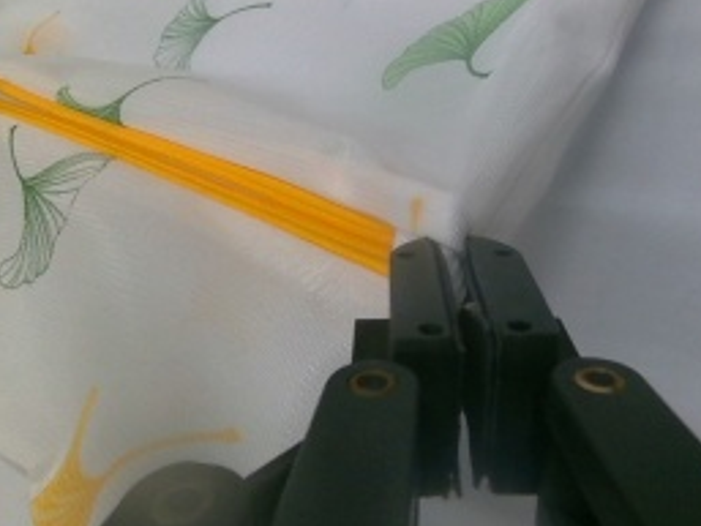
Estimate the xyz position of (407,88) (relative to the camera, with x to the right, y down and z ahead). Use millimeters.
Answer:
(19, -57, 191)

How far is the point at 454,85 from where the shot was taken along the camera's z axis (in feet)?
0.587

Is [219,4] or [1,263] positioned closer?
[1,263]

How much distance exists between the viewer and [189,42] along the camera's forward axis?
270 millimetres

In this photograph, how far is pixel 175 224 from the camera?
19.5 cm

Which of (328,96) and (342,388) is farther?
(328,96)

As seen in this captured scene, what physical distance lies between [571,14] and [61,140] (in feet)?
0.620

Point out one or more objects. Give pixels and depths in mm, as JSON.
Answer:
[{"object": "zipper", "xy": [200, 173], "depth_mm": 193}]

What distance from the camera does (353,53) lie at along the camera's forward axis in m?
0.214

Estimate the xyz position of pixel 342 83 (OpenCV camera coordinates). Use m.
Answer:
(-0.003, -0.064, 0.209)

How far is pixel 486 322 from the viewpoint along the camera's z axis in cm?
8.0

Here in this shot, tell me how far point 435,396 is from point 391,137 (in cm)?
11.9

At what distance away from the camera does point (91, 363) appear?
199 mm

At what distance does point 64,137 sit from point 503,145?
17.2cm

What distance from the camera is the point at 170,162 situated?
201 mm

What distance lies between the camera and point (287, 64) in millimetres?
230

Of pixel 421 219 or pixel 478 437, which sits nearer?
pixel 478 437

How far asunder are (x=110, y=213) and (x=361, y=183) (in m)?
0.098
